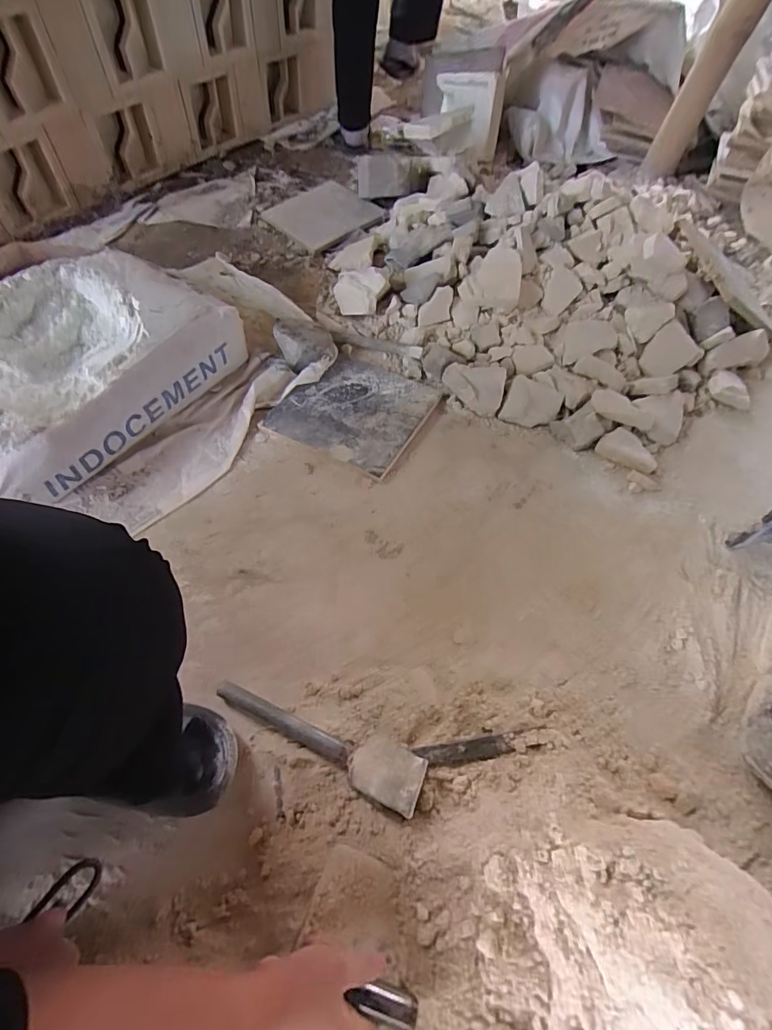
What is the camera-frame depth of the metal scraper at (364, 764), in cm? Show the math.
Edge pixels: (216, 689), (422, 791)
Real span across the line of sight ~ 26.2 cm
Span in the image = sqrt((422 - 216)**2 + (791 - 689)**2) = 230 px
Focal length ~ 470 px
Depth = focal length * real span / span in the image = 470 * 26.2 / 230 = 53.5 cm
